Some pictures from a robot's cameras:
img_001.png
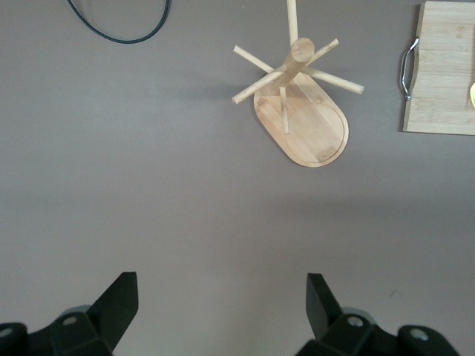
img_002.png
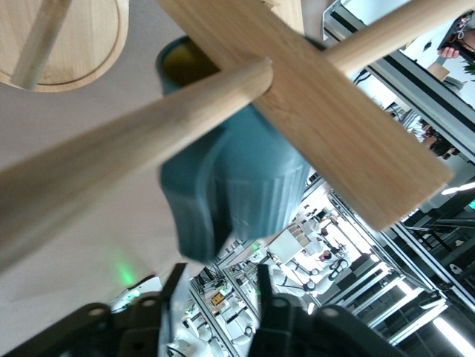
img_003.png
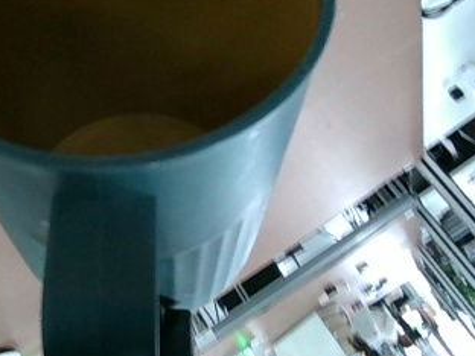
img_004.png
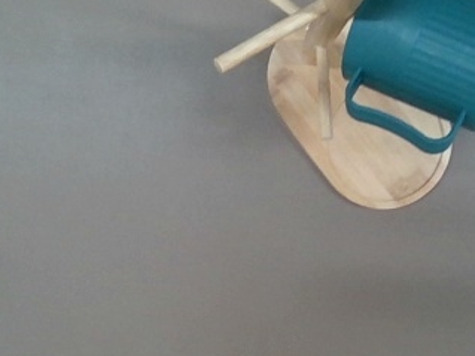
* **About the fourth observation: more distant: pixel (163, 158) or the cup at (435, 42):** pixel (163, 158)
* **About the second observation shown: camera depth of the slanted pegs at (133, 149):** 2.2 inches
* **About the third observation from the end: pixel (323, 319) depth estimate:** 4.1 inches
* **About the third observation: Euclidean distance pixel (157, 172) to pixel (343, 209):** 63.0 inches
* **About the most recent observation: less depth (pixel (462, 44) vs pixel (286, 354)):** pixel (462, 44)
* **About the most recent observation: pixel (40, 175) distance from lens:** 24.1 inches
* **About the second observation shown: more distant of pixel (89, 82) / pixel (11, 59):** pixel (89, 82)
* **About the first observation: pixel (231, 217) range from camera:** 24.6 inches
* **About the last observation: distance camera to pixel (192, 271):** 24.1 inches
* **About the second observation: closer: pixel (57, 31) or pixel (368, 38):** pixel (368, 38)
